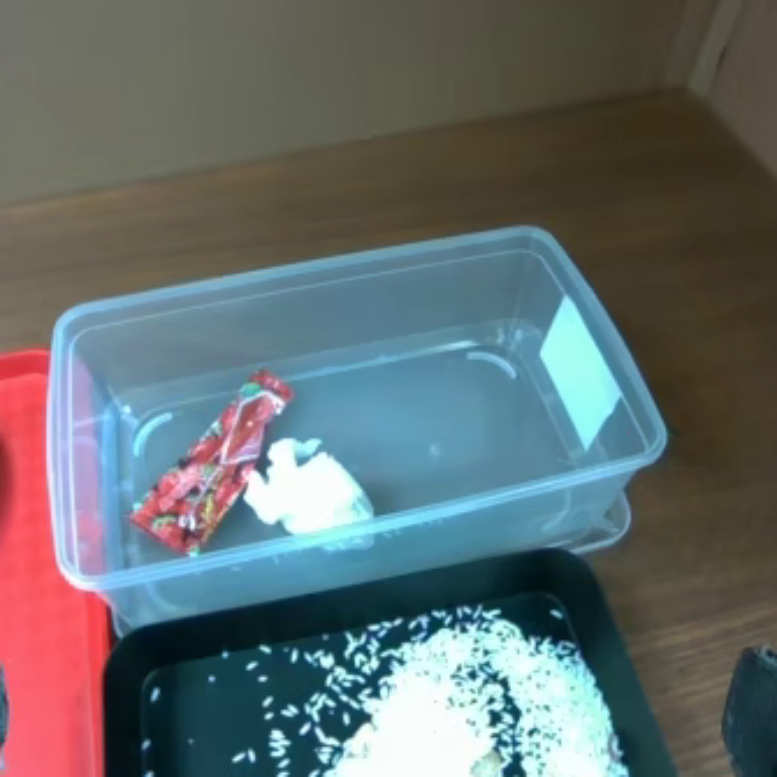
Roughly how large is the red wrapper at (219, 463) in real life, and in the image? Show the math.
Physical span ≈ 13.0 cm
Edges: (159, 539), (284, 383)
Span in the image = √((284 - 159)² + (539 - 383)²) = 200 px
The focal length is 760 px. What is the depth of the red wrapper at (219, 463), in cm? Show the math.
Depth = focal length · physical span / span in the image = 760 · 13.0 / 200 = 49.4 cm
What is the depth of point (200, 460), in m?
0.476
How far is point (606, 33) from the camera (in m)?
0.688
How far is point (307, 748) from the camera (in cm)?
39.6
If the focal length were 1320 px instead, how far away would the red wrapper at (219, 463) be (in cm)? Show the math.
Depth = focal length · physical span / span in the image = 1320 · 13.0 / 200 = 85.8 cm
